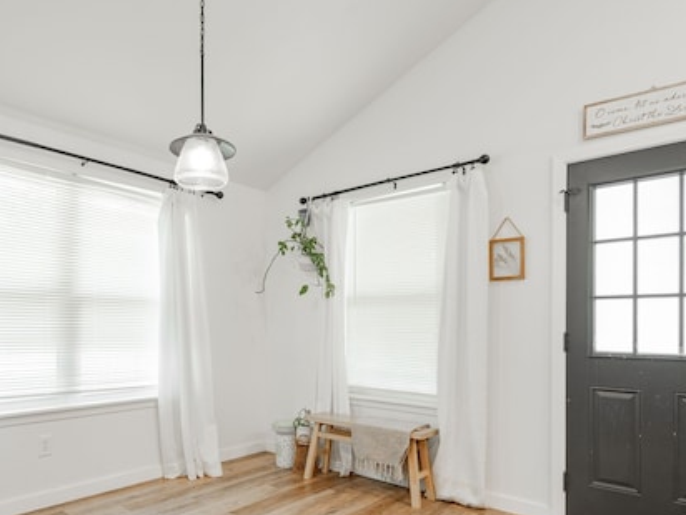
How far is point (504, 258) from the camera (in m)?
3.20
